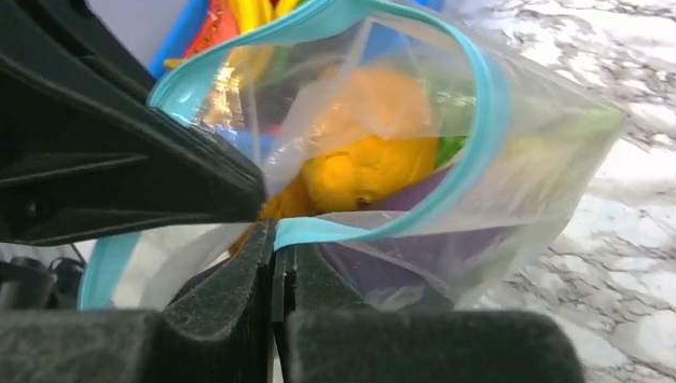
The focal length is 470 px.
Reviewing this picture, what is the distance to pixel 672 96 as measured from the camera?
46.2 centimetres

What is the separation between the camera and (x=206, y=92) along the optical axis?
5.59 inches

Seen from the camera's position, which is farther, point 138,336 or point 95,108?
point 95,108

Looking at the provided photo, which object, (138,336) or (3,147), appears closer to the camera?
(138,336)

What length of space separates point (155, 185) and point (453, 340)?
12.0 cm

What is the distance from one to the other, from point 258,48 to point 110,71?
4.7cm

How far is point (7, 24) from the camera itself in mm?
110

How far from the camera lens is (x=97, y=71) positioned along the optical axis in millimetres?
128

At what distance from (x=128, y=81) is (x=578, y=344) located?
0.401m

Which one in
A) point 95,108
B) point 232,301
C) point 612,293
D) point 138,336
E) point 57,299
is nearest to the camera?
point 138,336

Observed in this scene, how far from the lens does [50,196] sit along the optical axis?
5.63 inches

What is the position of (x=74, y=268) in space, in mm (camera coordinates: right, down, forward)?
(-338, 99, 578)

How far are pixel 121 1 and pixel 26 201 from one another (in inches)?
25.04

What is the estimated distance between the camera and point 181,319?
0.234 feet

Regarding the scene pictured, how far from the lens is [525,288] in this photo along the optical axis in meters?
0.427

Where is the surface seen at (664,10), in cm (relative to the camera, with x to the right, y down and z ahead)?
(34.2, -19.1, 50.3)

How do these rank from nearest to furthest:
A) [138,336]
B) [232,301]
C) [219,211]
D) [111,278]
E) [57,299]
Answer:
[138,336]
[232,301]
[219,211]
[111,278]
[57,299]

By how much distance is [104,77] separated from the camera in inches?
5.06

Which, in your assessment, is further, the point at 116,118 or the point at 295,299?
the point at 116,118

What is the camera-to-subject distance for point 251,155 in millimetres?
151

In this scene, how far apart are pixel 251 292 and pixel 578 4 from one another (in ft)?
1.916

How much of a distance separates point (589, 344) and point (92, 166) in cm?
40.3

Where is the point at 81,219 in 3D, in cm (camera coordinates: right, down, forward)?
(-8.2, 0.9, 14.3)
